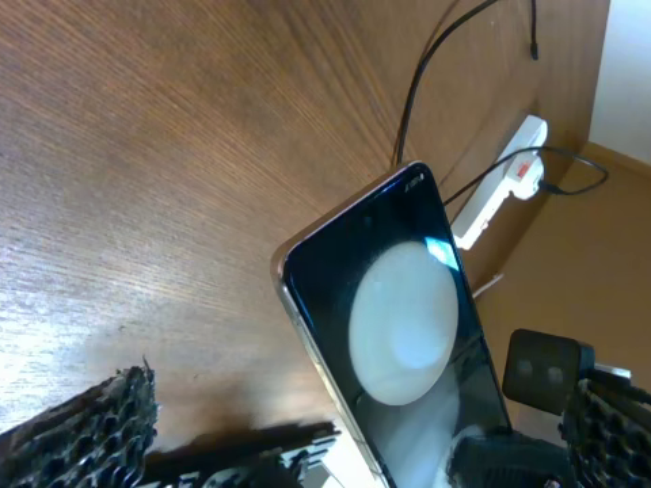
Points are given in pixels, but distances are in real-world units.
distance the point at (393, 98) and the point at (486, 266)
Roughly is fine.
0.56 meters
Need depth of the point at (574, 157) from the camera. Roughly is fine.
0.90 meters
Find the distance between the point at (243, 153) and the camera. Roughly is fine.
0.28 meters
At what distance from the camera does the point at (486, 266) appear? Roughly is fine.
0.83 meters
